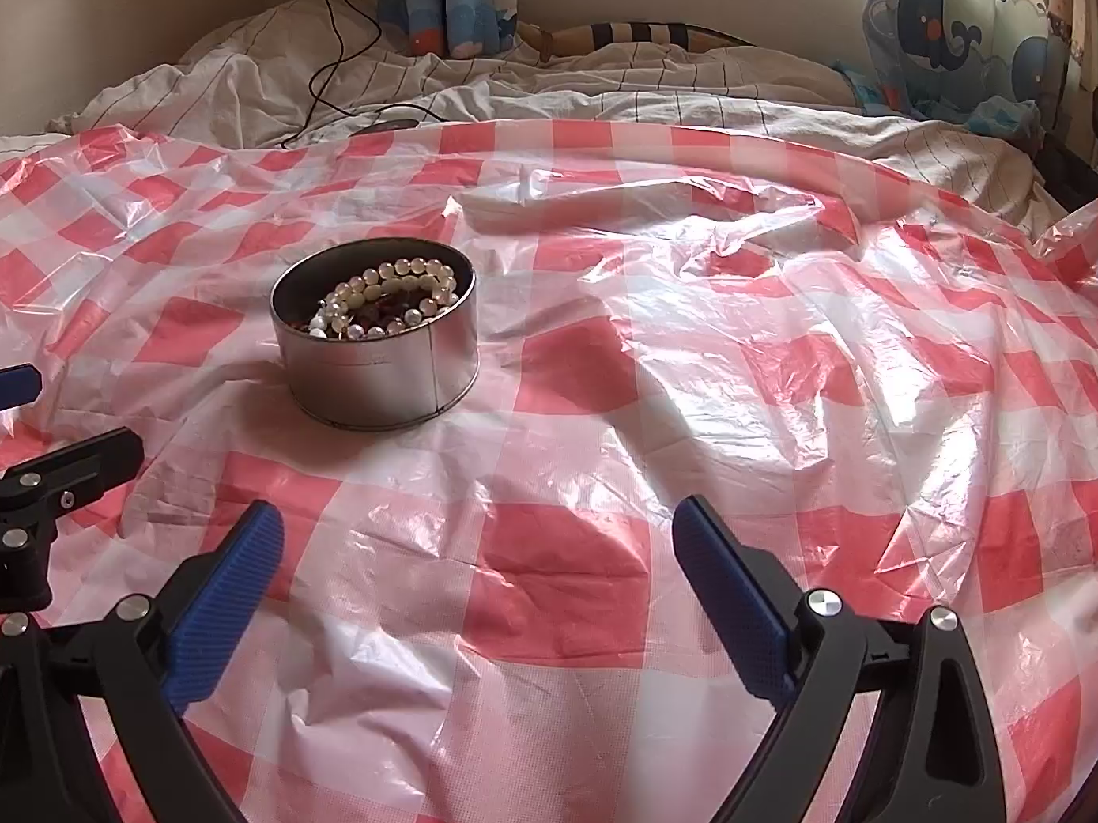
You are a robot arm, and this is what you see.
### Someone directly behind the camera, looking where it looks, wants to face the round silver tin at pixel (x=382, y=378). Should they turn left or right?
left

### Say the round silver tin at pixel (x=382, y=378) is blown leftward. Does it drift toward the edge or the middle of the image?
the edge

